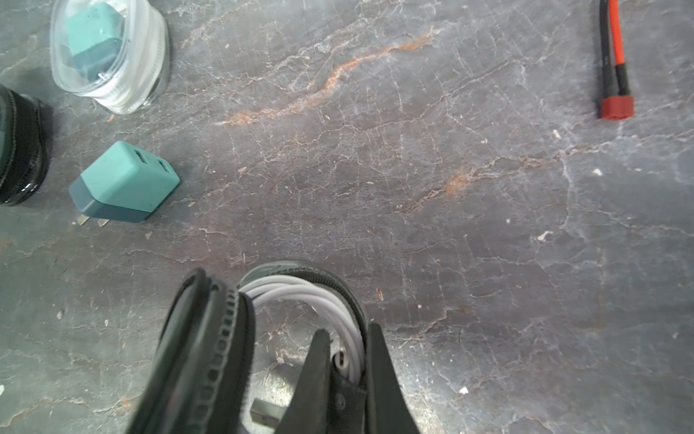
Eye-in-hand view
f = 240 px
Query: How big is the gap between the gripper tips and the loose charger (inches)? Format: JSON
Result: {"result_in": 6.6}
